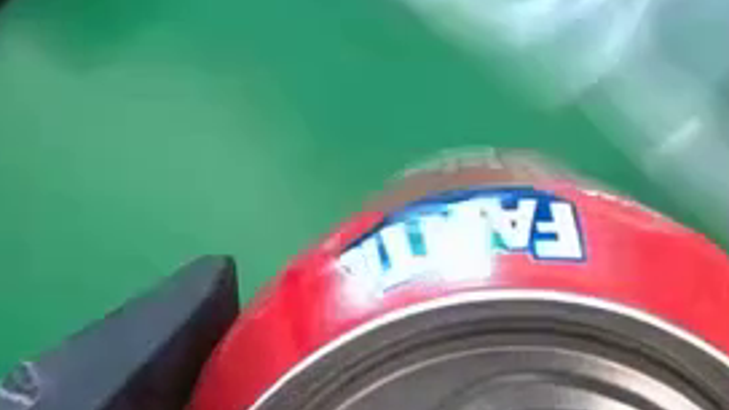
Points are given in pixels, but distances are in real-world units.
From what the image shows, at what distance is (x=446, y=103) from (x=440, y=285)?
378 mm

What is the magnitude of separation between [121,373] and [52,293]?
0.442 m

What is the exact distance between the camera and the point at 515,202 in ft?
0.262

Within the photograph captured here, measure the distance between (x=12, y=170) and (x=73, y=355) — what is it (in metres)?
0.474

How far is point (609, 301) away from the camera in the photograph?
0.069 metres

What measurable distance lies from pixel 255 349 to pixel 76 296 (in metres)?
0.432

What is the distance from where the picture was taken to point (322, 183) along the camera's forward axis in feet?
1.489

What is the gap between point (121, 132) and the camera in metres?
0.499

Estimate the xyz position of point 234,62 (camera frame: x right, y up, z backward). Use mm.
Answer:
(-72, 80, -487)

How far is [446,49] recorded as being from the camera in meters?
0.450

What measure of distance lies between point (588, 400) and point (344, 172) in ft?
1.257

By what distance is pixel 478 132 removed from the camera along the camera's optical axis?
0.434 meters

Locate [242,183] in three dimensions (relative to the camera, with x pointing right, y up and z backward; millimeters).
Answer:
(-64, 12, -468)

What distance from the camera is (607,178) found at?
409 millimetres

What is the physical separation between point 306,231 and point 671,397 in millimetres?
385

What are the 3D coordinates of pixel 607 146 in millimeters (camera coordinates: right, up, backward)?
(118, 29, -412)

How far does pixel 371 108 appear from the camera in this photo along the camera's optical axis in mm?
455

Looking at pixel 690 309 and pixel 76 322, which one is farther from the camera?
pixel 76 322

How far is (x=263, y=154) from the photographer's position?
1.537 ft

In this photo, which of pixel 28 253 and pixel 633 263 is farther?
pixel 28 253
